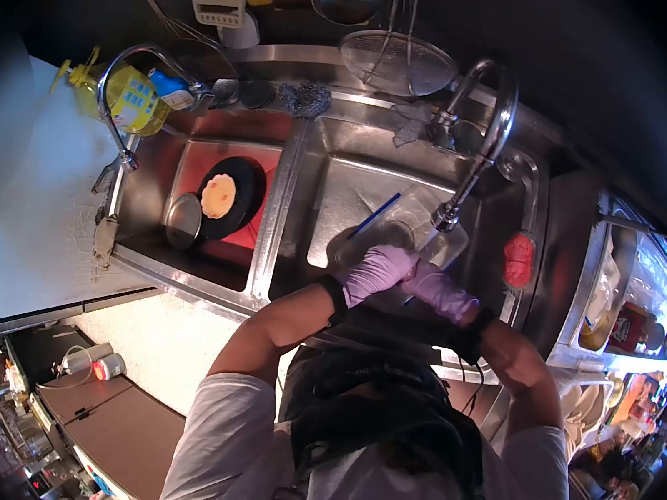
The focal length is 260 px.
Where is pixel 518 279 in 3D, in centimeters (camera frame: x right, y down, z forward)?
(39.7, 6.0, 44.5)

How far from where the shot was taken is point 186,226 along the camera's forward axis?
75.6 centimetres

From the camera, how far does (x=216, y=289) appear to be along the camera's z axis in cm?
51.8

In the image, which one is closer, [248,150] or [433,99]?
[433,99]

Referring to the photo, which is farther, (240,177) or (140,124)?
(240,177)

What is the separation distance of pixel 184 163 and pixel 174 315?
1.045m

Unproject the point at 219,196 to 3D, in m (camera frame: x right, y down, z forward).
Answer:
(-0.363, -0.175, 0.754)

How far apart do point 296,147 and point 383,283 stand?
12.67 inches

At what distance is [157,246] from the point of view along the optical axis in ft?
2.427

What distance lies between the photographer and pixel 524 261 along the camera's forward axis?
44.5 cm

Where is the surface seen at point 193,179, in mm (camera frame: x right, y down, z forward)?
(-483, -249, 771)

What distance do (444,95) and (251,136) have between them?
60.0cm

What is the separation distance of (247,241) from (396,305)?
17.48 inches

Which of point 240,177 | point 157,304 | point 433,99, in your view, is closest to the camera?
point 433,99

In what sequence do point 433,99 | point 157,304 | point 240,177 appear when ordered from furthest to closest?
point 157,304
point 240,177
point 433,99

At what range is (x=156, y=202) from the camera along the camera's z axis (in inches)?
29.54

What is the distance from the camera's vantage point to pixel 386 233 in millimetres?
709

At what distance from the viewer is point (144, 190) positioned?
27.51 inches

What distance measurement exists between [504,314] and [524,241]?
16.6 centimetres

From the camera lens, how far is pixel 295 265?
0.717 metres

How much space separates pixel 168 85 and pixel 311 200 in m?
0.513

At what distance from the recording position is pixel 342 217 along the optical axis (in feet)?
2.415
